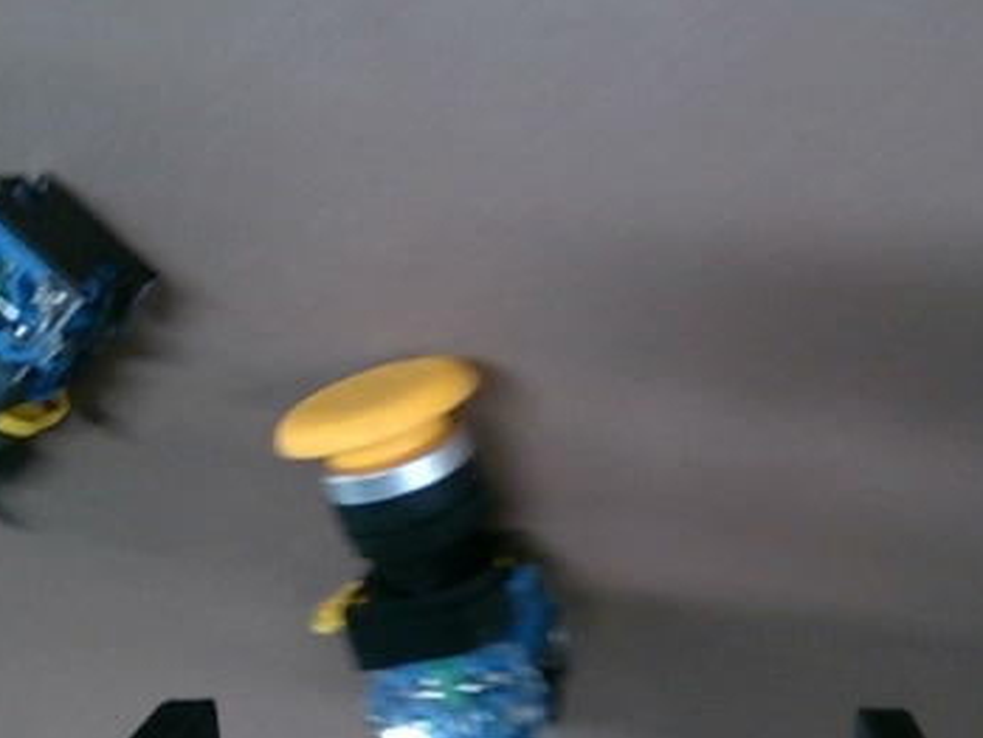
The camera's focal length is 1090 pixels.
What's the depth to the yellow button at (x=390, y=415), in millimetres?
About 205 millimetres
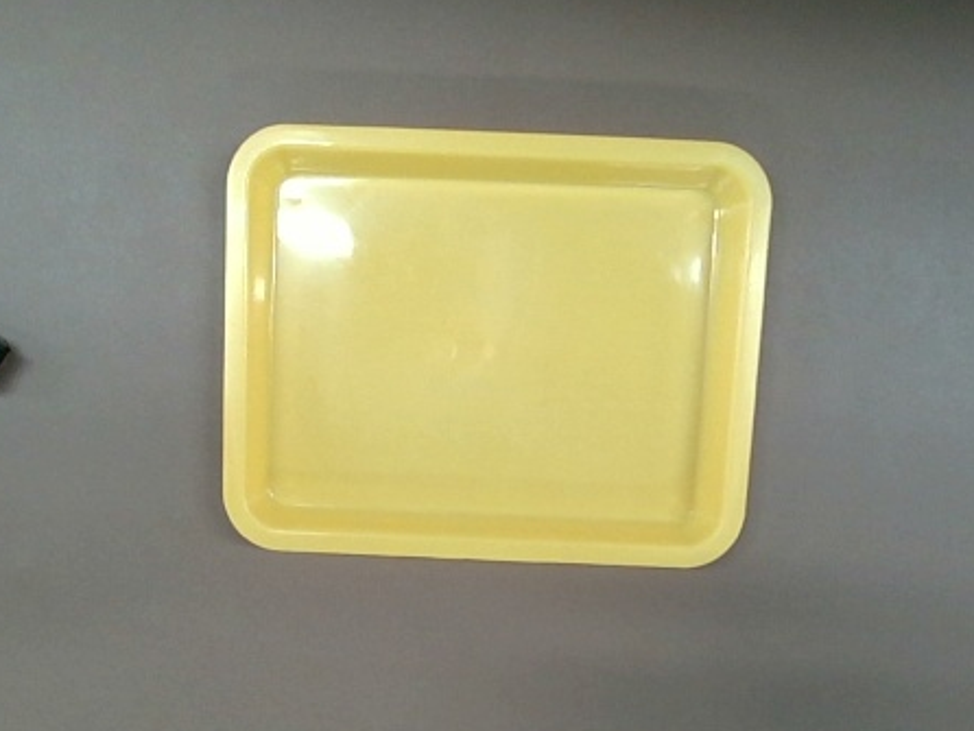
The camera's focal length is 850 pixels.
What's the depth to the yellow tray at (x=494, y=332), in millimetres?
About 556 millimetres
